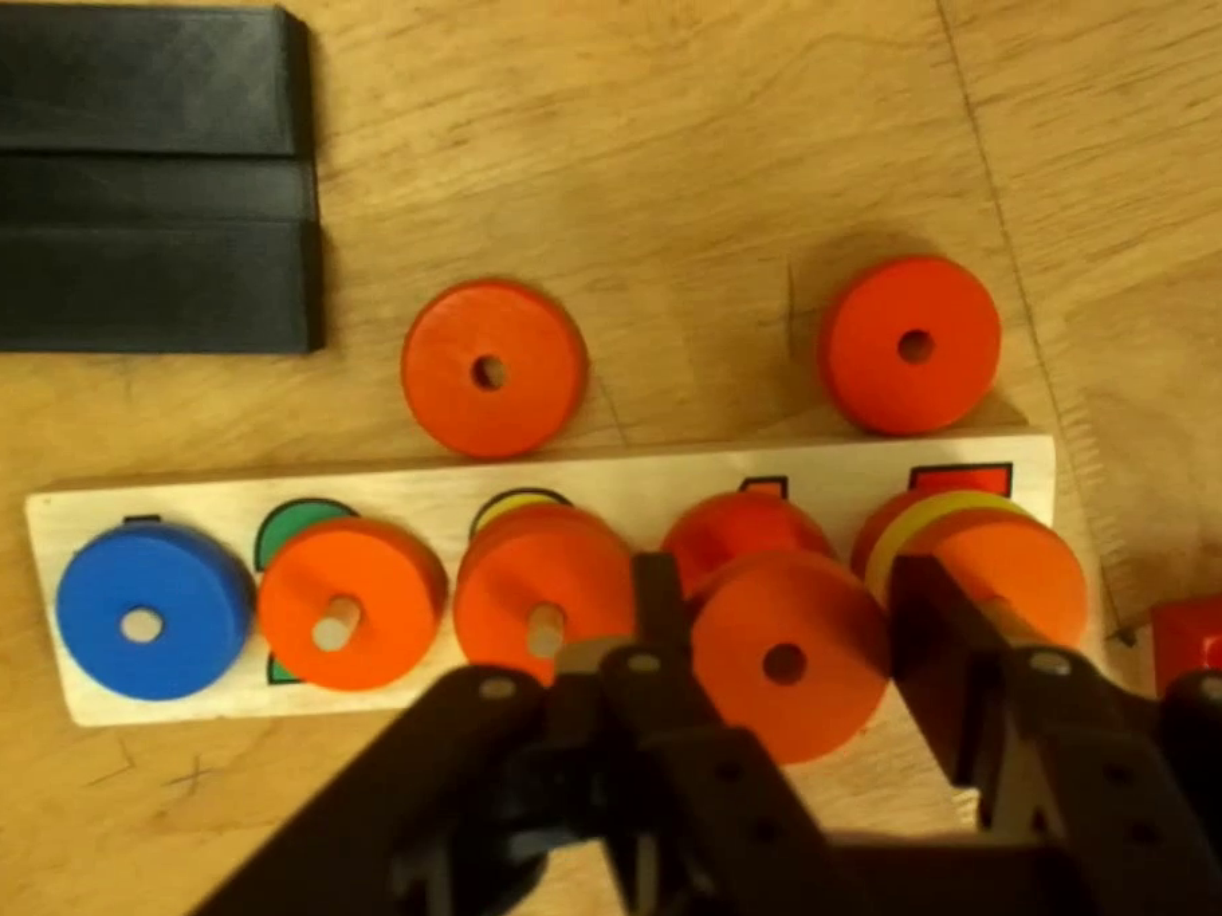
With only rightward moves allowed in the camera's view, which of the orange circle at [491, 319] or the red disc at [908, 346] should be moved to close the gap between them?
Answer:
the orange circle
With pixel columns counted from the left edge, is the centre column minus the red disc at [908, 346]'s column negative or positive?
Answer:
negative
